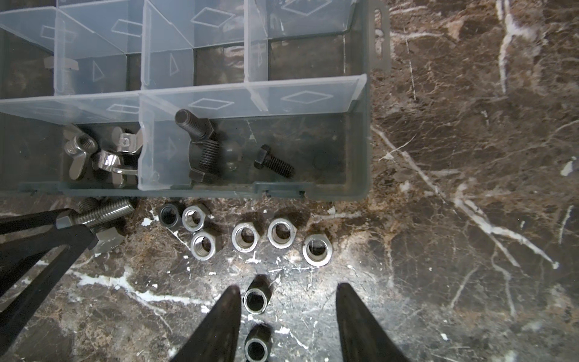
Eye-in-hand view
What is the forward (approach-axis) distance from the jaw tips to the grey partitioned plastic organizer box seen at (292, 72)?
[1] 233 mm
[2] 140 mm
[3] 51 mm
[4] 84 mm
2
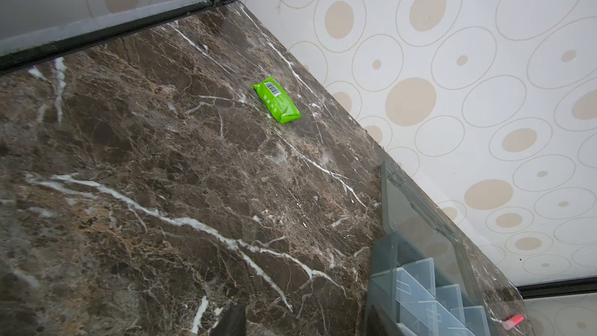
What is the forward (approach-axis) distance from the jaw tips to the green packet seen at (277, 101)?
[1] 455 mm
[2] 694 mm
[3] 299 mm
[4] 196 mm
3
